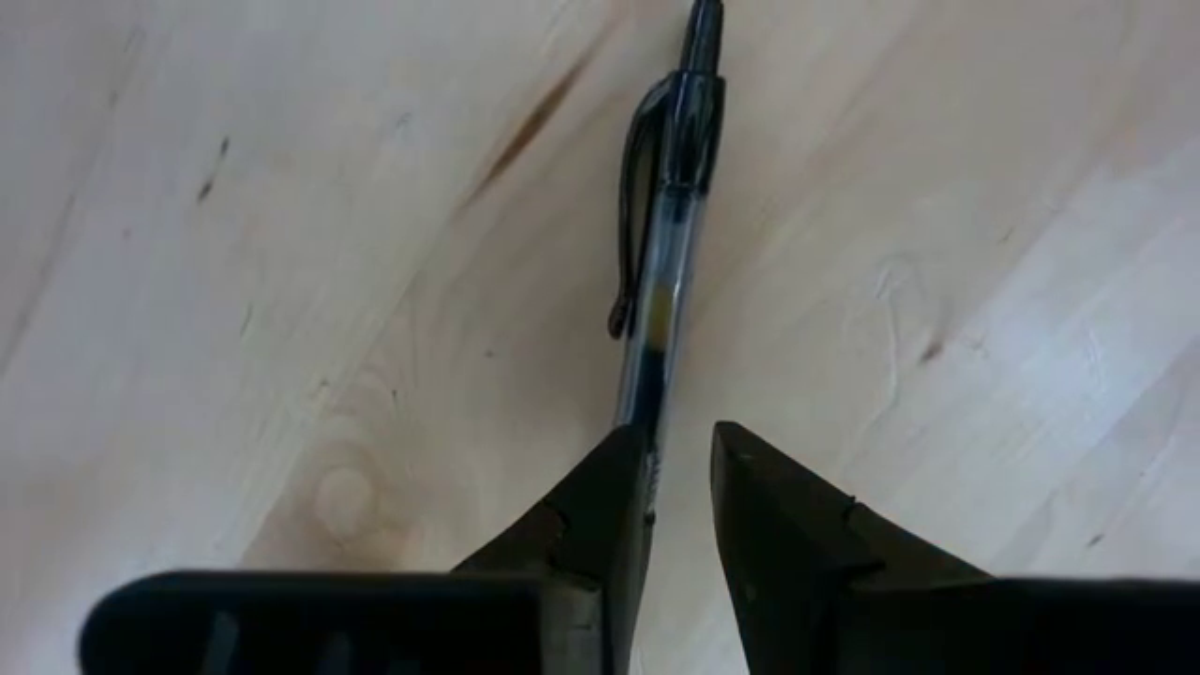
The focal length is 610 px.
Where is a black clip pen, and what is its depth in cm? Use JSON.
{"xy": [681, 111], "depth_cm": 8.7}
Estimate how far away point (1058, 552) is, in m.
0.12
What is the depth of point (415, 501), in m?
0.11
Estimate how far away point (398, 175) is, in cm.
8.8
